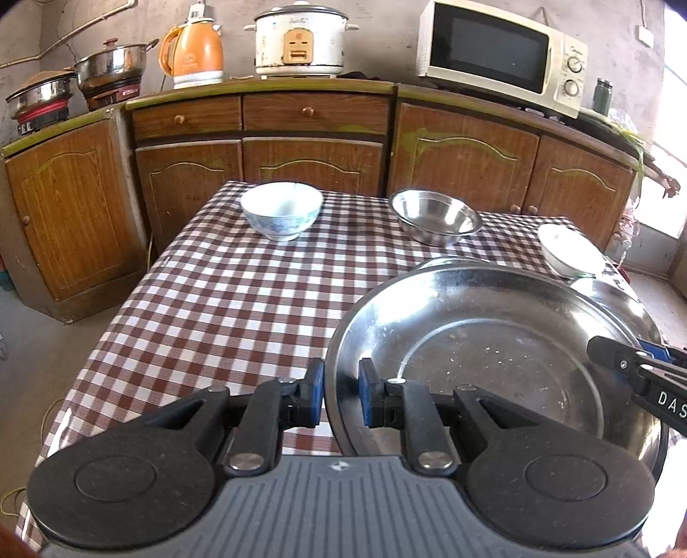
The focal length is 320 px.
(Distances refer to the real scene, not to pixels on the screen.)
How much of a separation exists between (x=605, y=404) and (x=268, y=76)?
3.263ft

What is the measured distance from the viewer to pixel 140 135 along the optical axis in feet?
2.400

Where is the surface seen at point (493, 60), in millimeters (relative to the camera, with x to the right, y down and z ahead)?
(388, -591, 588)

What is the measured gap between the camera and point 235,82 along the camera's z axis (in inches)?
25.35

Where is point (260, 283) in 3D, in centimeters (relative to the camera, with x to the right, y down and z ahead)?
(-10.9, -1.0, 41.7)

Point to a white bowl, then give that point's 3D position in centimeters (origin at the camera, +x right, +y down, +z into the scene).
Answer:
(569, 251), at (45.7, -8.0, 51.7)

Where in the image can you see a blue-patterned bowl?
(281, 215)

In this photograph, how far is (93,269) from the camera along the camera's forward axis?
2.773ft

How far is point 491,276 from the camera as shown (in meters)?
0.205

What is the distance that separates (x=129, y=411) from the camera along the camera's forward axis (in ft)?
0.806

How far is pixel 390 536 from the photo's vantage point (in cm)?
4.0

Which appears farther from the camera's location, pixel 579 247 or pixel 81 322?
pixel 81 322

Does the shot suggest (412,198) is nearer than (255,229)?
No

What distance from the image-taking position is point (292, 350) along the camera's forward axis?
338 mm

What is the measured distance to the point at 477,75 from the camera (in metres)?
0.623

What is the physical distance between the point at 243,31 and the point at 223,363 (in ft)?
4.128

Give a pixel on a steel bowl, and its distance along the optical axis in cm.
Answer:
(436, 217), 56.7 cm

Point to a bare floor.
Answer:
(43, 344)

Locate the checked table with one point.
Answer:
(223, 292)

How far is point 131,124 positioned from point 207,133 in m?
0.296

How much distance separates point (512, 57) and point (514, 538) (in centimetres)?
93.5

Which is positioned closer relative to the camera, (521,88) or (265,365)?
(265,365)
